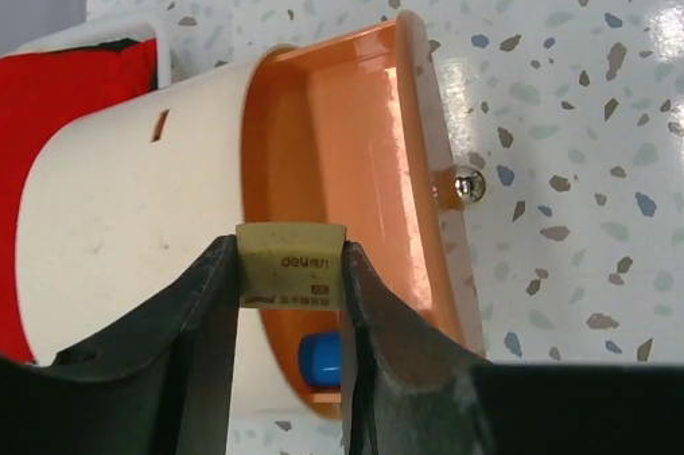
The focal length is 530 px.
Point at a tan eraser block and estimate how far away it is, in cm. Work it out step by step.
Pixel: (292, 253)
Opposite edges: (288, 308), (291, 222)
Apparent size = sqrt((291 - 288)^2 + (308 - 222)^2) = 86 px
Physical size ≈ 2.2 cm
Distance from the camera = focal length * physical size / apparent size = 530 * 2.2 / 86 = 13.6 cm
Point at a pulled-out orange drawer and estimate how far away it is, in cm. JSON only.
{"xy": [344, 140], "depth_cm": 30.6}
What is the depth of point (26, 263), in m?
0.301
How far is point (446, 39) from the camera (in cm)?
47.5
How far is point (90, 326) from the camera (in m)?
0.282
